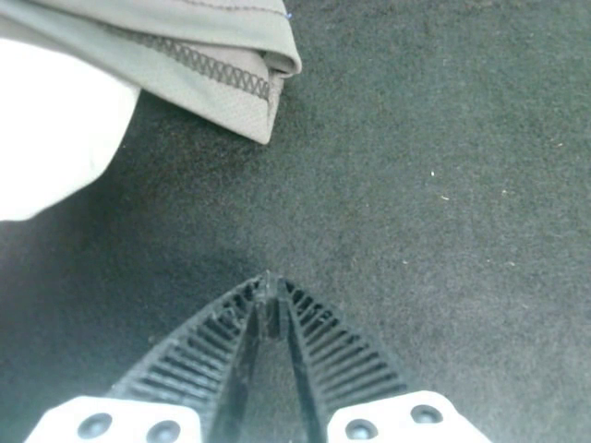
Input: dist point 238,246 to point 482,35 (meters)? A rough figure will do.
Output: 0.11
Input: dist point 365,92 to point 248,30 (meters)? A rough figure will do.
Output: 0.04
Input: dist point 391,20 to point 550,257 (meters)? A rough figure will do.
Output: 0.10
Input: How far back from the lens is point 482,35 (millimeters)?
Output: 150
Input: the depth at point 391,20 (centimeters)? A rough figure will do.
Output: 15
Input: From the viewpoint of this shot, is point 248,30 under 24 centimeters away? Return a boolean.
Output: True
